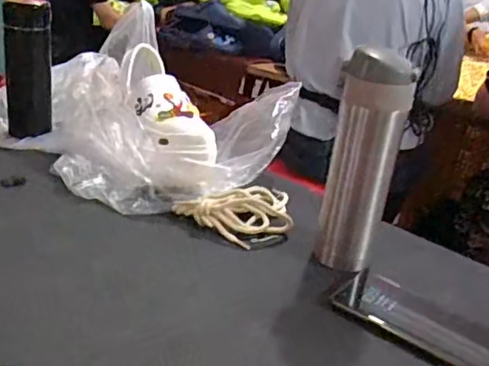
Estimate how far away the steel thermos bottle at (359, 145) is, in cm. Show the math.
Opposite edges: (385, 48), (344, 271)
Real size ≈ 23.4 cm
Size in pixels = √((385 − 344)² + (271 − 48)²) = 227 px
Focal length ≈ 560 px
Depth = focal length × real size ÷ size in pixels = 560 × 23.4 ÷ 227 = 57.7 cm
